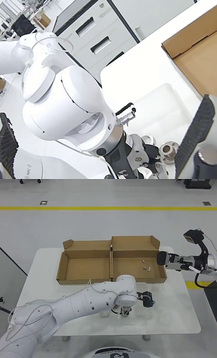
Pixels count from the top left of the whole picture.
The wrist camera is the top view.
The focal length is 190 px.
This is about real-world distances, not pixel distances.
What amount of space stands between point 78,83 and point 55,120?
5.6cm

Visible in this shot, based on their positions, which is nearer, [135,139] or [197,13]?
[135,139]

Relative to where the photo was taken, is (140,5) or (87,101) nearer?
(87,101)

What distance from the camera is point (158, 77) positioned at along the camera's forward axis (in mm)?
654

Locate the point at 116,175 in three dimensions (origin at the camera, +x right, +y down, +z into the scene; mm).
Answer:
(8, 120, 260)

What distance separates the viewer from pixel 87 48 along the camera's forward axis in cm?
114.3

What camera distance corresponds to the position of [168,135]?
18.90 inches

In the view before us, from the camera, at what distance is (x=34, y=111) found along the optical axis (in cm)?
24.9

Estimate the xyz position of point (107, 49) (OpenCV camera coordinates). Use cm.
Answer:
(-2.0, -24.0, 116.6)

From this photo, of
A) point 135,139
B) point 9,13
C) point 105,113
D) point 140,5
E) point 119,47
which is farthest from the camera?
point 9,13

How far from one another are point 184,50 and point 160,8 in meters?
0.52

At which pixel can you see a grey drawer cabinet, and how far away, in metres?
(109, 30), 1.093 metres

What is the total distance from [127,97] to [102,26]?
0.54 metres

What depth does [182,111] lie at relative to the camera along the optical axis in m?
0.50

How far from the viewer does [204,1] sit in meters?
0.76

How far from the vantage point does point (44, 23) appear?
485.5cm

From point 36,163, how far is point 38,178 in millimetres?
43

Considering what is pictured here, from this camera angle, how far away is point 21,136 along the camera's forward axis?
2.99 metres
